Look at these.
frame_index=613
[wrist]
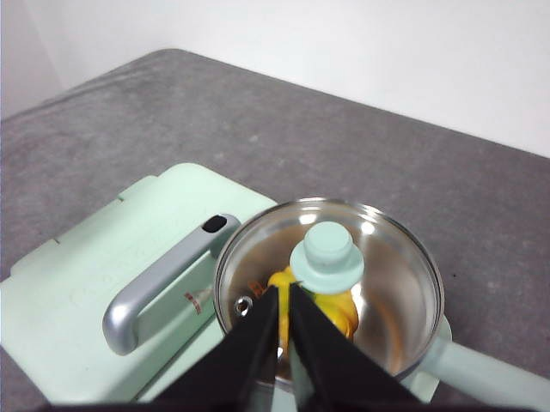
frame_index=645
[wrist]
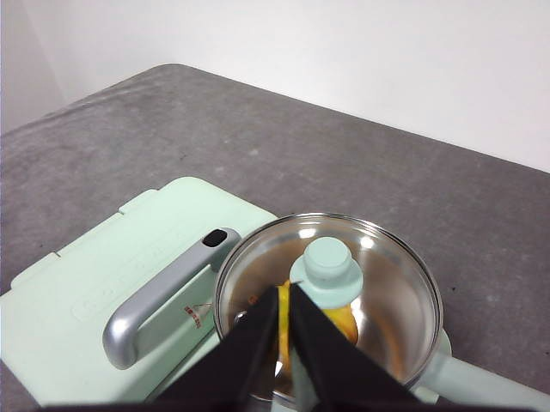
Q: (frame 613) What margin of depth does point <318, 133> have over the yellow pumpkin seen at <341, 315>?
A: 371 mm.
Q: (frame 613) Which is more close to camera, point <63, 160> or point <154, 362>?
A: Point <154, 362>.
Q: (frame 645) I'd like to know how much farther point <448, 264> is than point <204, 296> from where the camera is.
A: 129 mm.
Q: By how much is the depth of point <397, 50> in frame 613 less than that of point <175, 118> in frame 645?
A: 125 mm.
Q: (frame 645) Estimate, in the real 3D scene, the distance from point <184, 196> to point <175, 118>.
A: 378 mm.
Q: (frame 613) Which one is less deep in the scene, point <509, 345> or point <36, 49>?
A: Point <509, 345>.
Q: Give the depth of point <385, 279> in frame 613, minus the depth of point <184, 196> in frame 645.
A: -143 mm.
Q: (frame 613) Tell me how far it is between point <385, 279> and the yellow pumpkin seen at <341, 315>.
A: 44 mm.
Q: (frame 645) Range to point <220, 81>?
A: 895 mm.
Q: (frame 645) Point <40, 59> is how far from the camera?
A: 1165 mm.
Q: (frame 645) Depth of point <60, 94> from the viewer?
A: 1300 mm.
